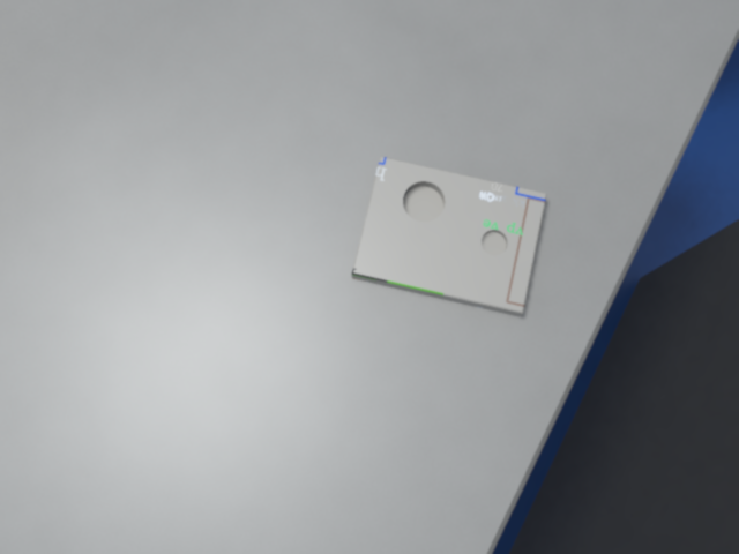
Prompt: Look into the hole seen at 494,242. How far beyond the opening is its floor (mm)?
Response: about 4 mm

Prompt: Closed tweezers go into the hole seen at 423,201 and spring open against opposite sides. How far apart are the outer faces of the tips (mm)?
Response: about 16 mm

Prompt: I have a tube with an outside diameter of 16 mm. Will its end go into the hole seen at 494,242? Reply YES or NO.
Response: NO

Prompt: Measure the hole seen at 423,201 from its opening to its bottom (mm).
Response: about 6 mm

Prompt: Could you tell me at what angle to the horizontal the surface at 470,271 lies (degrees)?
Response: about 0 degrees

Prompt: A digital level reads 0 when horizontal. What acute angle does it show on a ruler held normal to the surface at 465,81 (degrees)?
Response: about 90 degrees

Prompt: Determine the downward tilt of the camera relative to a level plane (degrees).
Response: about 79 degrees

